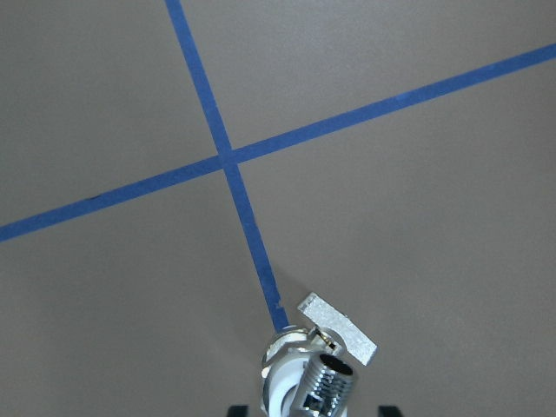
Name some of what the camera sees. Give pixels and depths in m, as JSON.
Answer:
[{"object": "chrome pipe fitting", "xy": [328, 383], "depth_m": 0.156}]

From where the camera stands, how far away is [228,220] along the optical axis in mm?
269

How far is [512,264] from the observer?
265 mm

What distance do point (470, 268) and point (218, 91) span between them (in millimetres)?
206

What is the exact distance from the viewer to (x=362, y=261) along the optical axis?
26.6cm

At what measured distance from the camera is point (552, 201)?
0.877ft

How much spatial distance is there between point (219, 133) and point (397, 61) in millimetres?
132

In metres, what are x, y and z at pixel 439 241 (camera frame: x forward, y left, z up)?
(0.266, -0.107, -0.023)

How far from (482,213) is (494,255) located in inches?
1.15

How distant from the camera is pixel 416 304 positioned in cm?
26.4

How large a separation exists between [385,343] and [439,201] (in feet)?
0.33

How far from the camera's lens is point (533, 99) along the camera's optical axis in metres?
0.27

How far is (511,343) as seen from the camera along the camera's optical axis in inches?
10.29

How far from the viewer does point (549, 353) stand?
0.855 ft

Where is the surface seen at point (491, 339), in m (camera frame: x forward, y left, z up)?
(0.262, -0.139, -0.087)
